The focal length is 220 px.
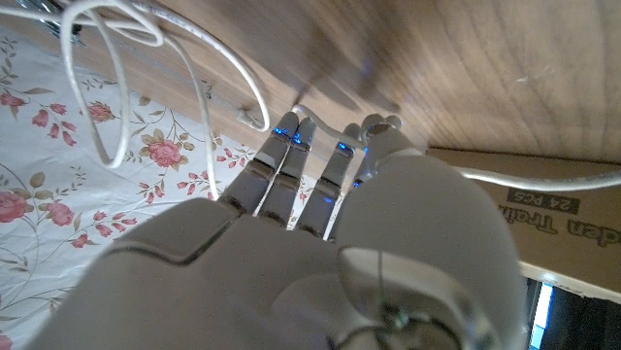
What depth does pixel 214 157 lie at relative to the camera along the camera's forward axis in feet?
1.759

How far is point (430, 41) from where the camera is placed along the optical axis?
94 mm

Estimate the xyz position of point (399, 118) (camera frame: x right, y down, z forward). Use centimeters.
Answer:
(6.4, -4.5, 16.2)

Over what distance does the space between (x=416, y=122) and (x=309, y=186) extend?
54.8 cm

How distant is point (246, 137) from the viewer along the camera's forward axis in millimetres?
452

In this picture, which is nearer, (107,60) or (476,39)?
(476,39)

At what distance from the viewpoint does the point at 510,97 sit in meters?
0.107

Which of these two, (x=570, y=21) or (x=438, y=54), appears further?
(x=438, y=54)

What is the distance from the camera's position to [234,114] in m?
0.320

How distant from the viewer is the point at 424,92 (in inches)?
4.98

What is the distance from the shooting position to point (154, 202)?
0.477 meters

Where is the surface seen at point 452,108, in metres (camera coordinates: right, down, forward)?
(0.084, -0.042, 0.131)

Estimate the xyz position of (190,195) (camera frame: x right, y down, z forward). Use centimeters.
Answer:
(-29.6, 2.9, 51.5)

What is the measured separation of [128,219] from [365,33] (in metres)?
0.564

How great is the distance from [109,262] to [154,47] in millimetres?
224

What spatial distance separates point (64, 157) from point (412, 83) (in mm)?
586

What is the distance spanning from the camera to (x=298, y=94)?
187 millimetres

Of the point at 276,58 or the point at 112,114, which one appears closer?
the point at 276,58

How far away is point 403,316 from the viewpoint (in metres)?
0.050

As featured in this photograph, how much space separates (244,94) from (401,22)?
0.182 meters

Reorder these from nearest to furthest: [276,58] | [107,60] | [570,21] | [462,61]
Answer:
1. [570,21]
2. [462,61]
3. [276,58]
4. [107,60]

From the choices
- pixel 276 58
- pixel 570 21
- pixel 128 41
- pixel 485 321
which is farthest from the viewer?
pixel 128 41

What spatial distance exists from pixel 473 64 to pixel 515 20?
0.074ft
